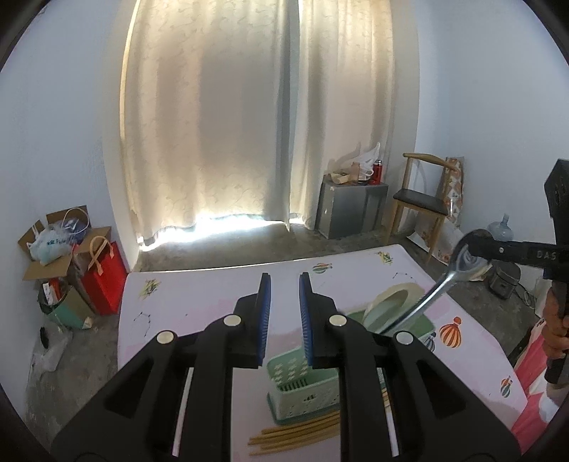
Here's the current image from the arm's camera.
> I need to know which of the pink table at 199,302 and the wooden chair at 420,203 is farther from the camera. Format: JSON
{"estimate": "wooden chair"}
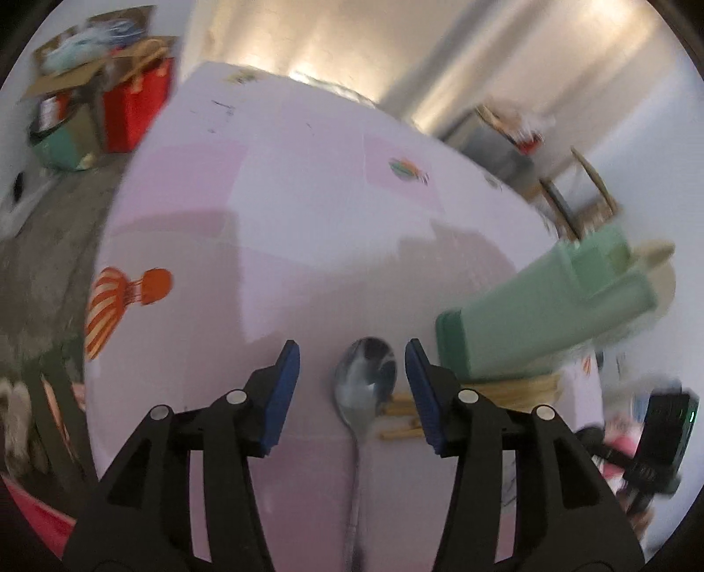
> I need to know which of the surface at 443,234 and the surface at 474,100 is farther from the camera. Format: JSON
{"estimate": "surface at 474,100"}
